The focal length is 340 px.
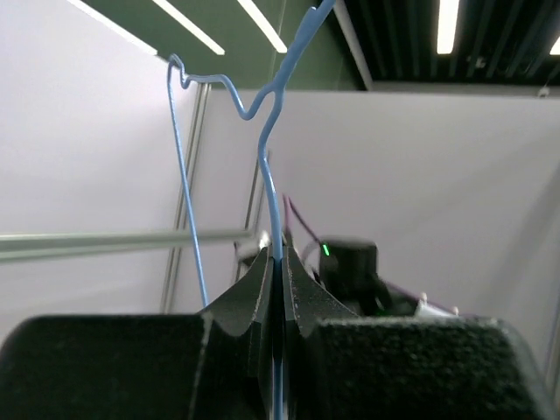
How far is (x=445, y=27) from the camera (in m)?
2.478

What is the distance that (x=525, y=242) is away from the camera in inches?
29.61

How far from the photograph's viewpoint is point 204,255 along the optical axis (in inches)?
42.56

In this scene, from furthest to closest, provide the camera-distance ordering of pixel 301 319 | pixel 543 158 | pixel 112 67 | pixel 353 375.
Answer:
pixel 112 67
pixel 543 158
pixel 301 319
pixel 353 375

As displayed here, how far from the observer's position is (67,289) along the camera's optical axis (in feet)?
2.658

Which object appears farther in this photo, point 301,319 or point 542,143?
point 542,143

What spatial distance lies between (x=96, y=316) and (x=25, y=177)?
0.828 metres

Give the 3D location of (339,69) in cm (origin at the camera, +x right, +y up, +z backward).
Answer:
(48.3, 123.3, -289.4)

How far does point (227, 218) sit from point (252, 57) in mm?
1139

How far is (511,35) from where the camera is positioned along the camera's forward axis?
99.50 inches

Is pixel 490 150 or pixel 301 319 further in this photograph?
pixel 490 150

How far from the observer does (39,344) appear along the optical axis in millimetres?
32

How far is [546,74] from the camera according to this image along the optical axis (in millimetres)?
2846

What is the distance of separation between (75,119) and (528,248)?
104.4 centimetres

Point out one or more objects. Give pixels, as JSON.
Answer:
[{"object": "blue hanger", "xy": [268, 174]}]

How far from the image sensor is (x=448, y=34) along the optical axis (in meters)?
2.553

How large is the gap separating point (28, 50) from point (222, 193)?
1.876ft

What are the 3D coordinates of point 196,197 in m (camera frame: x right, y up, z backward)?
(-0.275, 0.058, -1.104)
